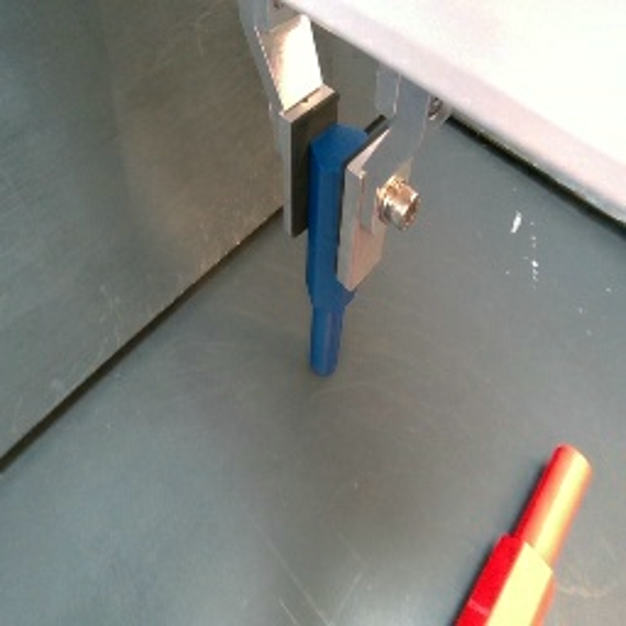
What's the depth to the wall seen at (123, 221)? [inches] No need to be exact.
8 inches
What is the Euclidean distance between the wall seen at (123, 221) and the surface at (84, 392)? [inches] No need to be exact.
3 inches
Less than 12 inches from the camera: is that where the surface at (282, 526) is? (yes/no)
yes
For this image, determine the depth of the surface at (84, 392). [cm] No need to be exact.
20 centimetres
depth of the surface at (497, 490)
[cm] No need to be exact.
18 centimetres
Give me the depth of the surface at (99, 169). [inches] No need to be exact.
8 inches
